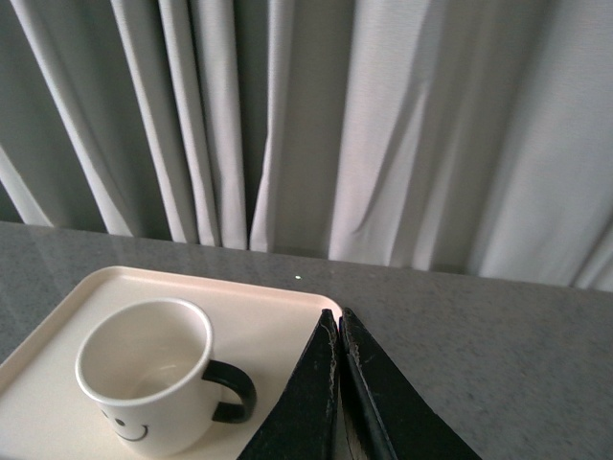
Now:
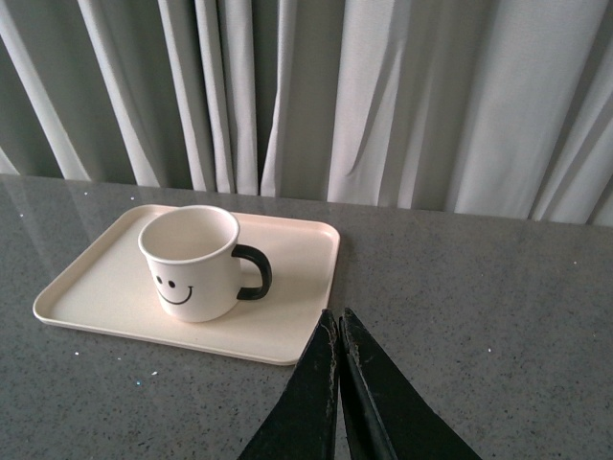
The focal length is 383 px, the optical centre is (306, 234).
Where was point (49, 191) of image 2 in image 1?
[2, 241]
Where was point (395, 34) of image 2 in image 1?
[417, 75]
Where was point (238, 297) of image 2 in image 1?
[214, 418]
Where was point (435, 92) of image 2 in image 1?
[464, 141]
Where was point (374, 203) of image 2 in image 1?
[385, 263]
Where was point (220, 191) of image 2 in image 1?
[203, 243]
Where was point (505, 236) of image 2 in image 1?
[544, 310]
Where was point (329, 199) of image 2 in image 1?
[332, 257]
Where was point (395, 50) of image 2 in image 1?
[417, 94]
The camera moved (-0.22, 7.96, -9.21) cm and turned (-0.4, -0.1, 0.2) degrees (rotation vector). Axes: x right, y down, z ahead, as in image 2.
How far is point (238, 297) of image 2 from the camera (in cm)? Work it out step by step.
In image 1: (214, 418)
Lens distortion: small
With the camera's turn undone = (214, 418) rotated by (0.4, 0.1, -0.2) degrees = (216, 415)
Parallax in y = 415 - 297 = 118 px
Pixels from centre = 415 - 234 = 181 px
Depth = (focal length * move down - pixels from centre * move ahead) / parallax = (383 * 7.96 - 181 * (-9.21)) / 118 = (3048.68 - (-1667.01)) / 118 = 4715.69 / 118 = 40.0 cm
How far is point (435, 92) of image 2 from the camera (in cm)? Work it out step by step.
In image 1: (464, 141)
Lens distortion: small
With the camera's turn undone = (464, 141) rotated by (0.4, 0.1, -0.2) degrees = (465, 138)
Parallax in y = 138 - 92 = 46 px
Pixels from centre = 138 - 234 = -96 px
Depth = (focal length * move down - pixels from centre * move ahead) / parallax = (383 * 7.96 - (-96) * (-9.21)) / 46 = (3048.68 - 884.16) / 46 = 2164.52 / 46 = 47.1 cm
